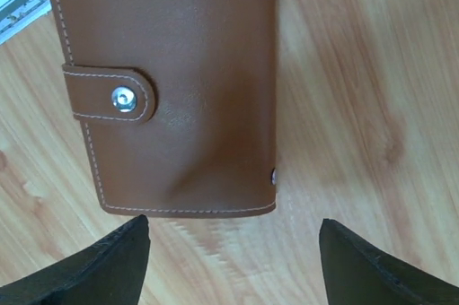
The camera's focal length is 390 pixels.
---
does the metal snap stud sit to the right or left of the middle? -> left
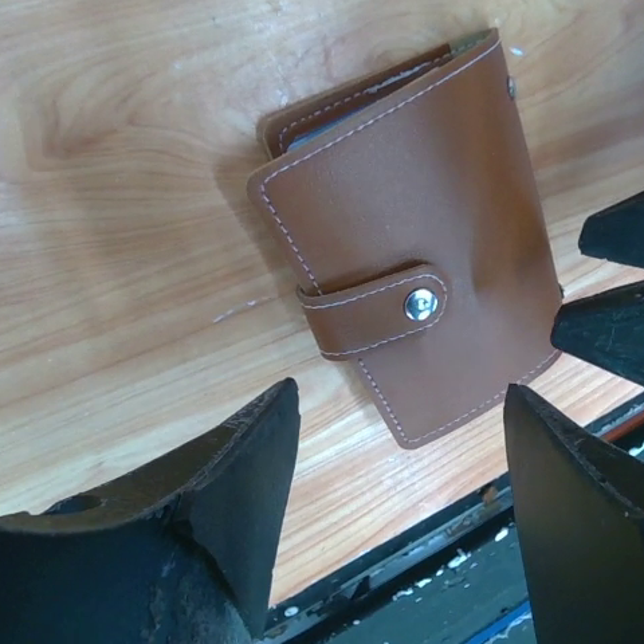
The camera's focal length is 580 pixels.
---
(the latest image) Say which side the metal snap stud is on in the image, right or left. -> right
